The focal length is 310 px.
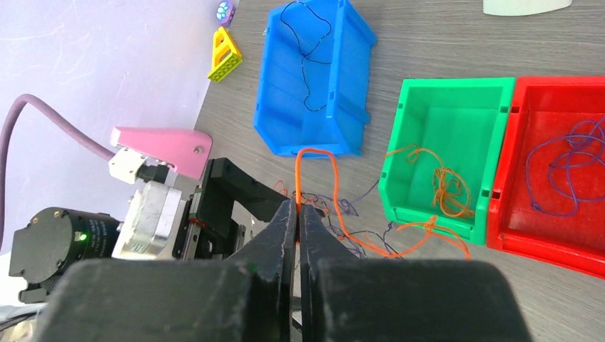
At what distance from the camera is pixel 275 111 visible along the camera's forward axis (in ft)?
1.707

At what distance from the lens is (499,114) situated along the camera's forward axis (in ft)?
1.038

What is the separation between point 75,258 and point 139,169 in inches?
3.37

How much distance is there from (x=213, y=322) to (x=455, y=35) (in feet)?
1.662

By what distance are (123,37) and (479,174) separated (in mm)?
758

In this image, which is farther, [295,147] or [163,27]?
[163,27]

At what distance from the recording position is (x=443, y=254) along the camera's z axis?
15.69 inches

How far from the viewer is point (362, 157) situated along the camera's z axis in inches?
19.43

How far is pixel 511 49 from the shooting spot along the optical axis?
389mm

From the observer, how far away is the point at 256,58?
69.6cm

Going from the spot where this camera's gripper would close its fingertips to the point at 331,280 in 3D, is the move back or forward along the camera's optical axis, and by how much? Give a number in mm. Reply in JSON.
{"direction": "back", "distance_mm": 116}

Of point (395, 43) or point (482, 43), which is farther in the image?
point (395, 43)

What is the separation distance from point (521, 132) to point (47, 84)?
2.687ft

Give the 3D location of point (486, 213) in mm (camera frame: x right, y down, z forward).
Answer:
(186, 42, 313)

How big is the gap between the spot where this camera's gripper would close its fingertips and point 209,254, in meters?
0.163

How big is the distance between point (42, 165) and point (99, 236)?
0.583 meters

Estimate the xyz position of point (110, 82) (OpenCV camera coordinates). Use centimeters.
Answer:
(-44.1, -20.5, 69.6)

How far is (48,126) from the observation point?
2.111ft

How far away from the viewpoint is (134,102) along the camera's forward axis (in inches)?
29.39

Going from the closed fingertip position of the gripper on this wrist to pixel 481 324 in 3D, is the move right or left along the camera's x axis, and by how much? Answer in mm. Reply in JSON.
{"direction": "right", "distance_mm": 21}

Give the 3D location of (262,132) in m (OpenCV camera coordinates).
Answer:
(-0.067, -0.065, 0.500)

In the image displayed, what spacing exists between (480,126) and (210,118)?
0.600 metres

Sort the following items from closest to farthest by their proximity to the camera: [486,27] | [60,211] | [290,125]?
[60,211] < [486,27] < [290,125]

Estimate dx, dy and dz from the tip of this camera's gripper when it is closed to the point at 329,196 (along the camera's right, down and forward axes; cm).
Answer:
(4.5, 2.4, 36.9)

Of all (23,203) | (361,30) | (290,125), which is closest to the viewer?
(361,30)

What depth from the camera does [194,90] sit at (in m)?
0.845

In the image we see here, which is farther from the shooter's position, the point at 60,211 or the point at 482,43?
the point at 482,43
